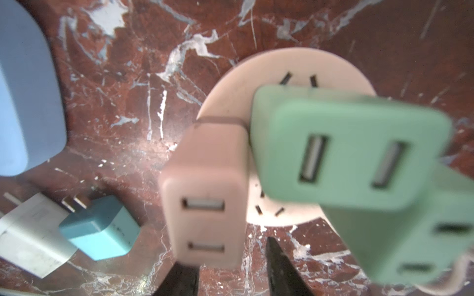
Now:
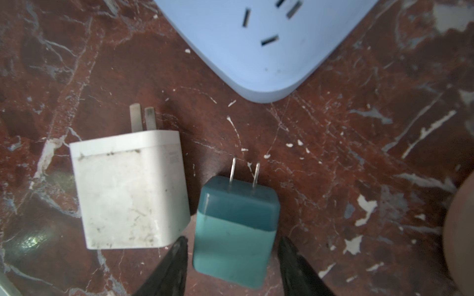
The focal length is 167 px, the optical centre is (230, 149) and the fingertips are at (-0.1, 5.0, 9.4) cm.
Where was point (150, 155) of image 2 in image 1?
[14, 229]
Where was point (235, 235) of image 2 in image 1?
[91, 239]
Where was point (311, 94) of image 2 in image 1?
[81, 128]
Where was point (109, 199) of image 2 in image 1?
[22, 257]
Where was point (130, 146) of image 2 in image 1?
[1, 231]
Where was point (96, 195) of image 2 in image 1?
[16, 258]
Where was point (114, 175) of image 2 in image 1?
[10, 247]
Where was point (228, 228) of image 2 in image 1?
[85, 238]
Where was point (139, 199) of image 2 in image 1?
[33, 250]
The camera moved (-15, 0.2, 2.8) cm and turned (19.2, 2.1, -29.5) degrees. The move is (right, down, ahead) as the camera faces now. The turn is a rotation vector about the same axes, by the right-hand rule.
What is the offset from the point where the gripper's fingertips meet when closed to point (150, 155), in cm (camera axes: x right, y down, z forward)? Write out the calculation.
In image 1: (14, 229)
Lens distortion: small
Corrected for the turn = (14, 229) rotated by (-19.2, -2.1, 29.5) degrees = (-58, 162)
Shift in x = -58 - 150 = -208 px
Pixels from centre = -58 - 230 = -288 px
Depth = (focal length * move right - pixels from centre * move ahead) / shift = (167 * (-15) - (-288) * 2.8) / (-208) = (-2505 - (-806.4)) / (-208) = -1698.6 / (-208) = 8.2 cm
Right of the camera = (x - centre x) * depth / focal length = (150 - 230) * 8.2 / 167 = -3.9 cm
Down from the camera = (y - centre y) * depth / focal length = (155 - 149) * 8.2 / 167 = 0.3 cm
Offset = (right, down, depth) - fingertips = (-3.9, 0.3, 8.2) - (-0.1, 5.0, 9.4) = (-3.8, -4.7, -1.2) cm
Between the fingers? no
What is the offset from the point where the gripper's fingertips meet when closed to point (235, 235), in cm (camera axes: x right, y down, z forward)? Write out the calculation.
In image 1: (91, 239)
Lens distortion: small
Corrected for the turn = (91, 239) rotated by (-19.2, -2.1, 29.5) degrees = (4, 219)
Shift in x = 4 - 235 = -231 px
Pixels from centre = 4 - 230 = -226 px
Depth = (focal length * move right - pixels from centre * move ahead) / shift = (167 * (-15) - (-226) * 2.8) / (-231) = (-2505 - (-632.8)) / (-231) = -1872.2 / (-231) = 8.1 cm
Right of the camera ~ 0.2 cm
Down from the camera ~ 3.9 cm
Offset = (right, down, depth) - fingertips = (0.2, 3.9, 8.1) - (-0.1, 5.0, 9.4) = (0.3, -1.1, -1.3) cm
Between the fingers? maybe
